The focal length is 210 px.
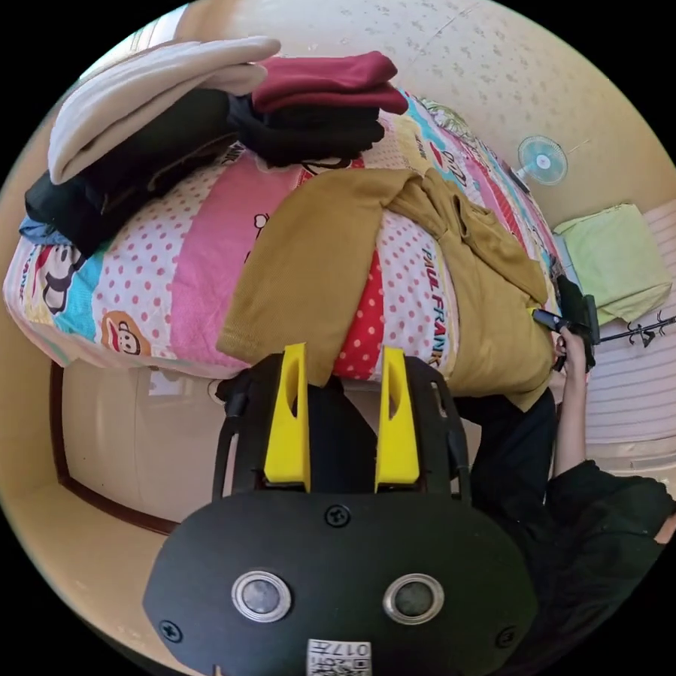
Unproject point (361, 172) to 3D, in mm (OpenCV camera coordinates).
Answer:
(31, -246, 261)

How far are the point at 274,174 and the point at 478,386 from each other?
482 millimetres

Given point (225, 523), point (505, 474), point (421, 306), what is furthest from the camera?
point (505, 474)

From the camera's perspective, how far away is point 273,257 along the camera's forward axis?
202mm

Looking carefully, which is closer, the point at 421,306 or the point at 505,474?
the point at 421,306

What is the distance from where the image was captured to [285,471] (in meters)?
0.06

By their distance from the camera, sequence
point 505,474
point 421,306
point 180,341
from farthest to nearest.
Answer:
1. point 505,474
2. point 421,306
3. point 180,341

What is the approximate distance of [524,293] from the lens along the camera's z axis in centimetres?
40.2

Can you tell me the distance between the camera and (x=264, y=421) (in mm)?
76

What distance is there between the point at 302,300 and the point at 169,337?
143 mm

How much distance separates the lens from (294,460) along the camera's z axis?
0.208 ft

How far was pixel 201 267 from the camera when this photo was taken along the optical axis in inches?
7.25

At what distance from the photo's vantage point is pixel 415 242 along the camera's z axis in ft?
0.94

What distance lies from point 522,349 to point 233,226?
0.52 meters

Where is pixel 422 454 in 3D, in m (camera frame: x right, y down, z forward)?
(0.030, 0.041, 0.064)

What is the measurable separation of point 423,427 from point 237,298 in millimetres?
182

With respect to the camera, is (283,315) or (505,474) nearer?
(283,315)

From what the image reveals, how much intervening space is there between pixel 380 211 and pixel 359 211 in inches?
1.30

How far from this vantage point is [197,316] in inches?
7.18

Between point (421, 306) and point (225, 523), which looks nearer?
point (225, 523)

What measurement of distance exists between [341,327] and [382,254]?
0.12 m

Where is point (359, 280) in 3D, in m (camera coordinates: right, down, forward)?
(0.023, -0.063, 0.228)

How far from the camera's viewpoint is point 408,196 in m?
0.29
